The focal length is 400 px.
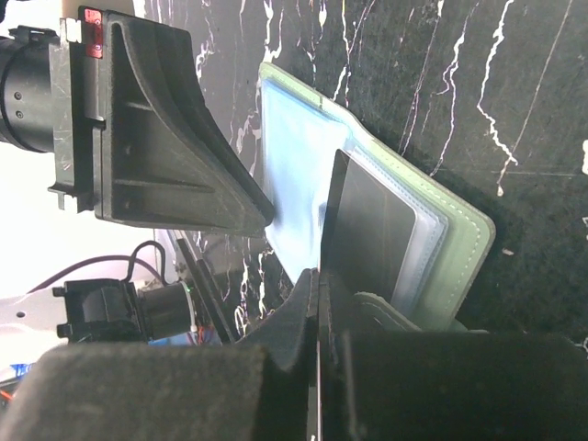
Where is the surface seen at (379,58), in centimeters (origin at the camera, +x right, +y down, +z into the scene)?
(3.2, -6.0, 14.6)

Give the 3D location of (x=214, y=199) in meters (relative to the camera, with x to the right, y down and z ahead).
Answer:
(-0.043, -0.011, 0.221)

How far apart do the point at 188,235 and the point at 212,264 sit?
97 mm

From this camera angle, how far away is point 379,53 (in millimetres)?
146

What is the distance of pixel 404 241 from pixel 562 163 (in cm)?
5.3

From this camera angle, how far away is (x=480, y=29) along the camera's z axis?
10.7cm

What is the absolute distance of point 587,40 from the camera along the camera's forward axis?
84 mm

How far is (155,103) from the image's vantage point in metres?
0.195

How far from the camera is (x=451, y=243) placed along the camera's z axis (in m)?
0.116

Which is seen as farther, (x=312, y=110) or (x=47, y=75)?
(x=47, y=75)

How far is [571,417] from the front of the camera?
0.092ft

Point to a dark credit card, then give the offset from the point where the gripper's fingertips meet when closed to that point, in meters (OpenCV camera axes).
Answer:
(367, 231), offset (0.018, -0.017, 0.001)

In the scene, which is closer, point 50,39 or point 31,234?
point 50,39

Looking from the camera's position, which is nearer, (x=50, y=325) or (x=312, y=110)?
(x=312, y=110)

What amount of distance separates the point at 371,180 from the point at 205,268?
0.343 meters

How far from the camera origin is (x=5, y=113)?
212 millimetres

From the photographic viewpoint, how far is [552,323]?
101 mm

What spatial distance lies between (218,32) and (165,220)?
15.6 centimetres
